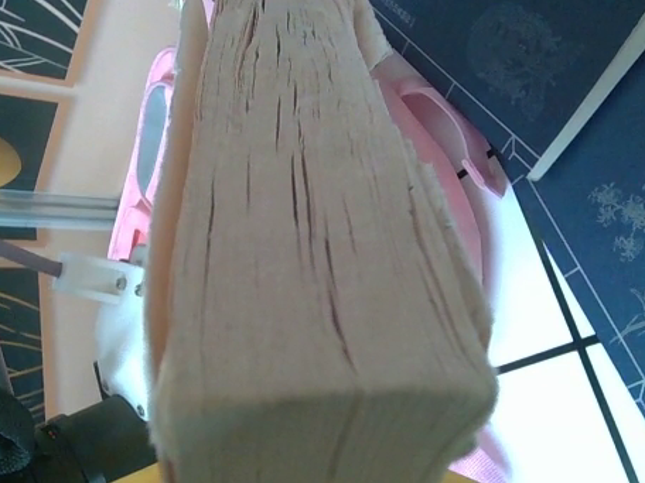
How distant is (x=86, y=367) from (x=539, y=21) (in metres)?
0.727

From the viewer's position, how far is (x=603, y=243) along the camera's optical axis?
23.0 centimetres

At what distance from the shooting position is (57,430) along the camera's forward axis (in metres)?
0.229

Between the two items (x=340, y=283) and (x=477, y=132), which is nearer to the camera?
(x=340, y=283)

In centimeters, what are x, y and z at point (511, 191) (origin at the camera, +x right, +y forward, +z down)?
(8.9, 27.5, -2.4)

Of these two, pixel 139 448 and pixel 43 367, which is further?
pixel 43 367

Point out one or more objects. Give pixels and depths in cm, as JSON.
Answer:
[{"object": "bag", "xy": [453, 136], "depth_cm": 29.2}]

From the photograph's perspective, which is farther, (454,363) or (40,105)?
(40,105)

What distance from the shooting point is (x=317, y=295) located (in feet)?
0.171

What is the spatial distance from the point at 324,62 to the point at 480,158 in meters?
0.214

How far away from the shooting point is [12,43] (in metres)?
0.559

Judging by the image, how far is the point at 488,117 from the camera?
10.39 inches

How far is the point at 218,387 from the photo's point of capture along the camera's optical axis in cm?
4.4

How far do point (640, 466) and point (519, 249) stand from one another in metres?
0.102

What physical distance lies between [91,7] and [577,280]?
0.514 meters

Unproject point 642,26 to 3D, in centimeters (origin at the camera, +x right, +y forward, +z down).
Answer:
(11.3, 21.1, -7.6)

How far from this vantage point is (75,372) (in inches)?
29.78

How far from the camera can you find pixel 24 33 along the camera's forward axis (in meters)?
0.553
